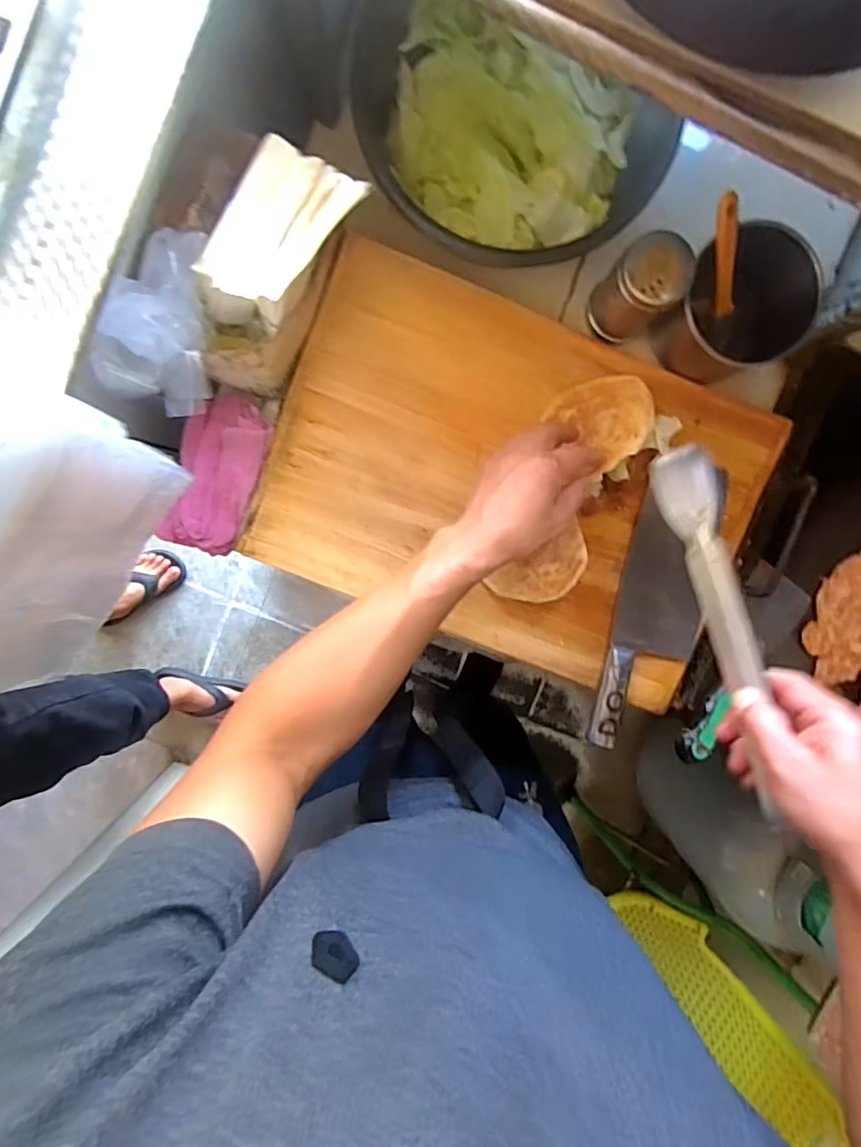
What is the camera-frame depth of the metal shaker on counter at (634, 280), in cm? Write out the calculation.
Edge pixels: (686, 242), (593, 335)
Real size across the view: about 12.5 cm
Size in pixels = sqrt((686 - 593)^2 + (335 - 242)^2) = 132 px
Focal length: about 560 px
Depth = focal length * real size / size in pixels = 560 * 12.5 / 132 = 53.0 cm
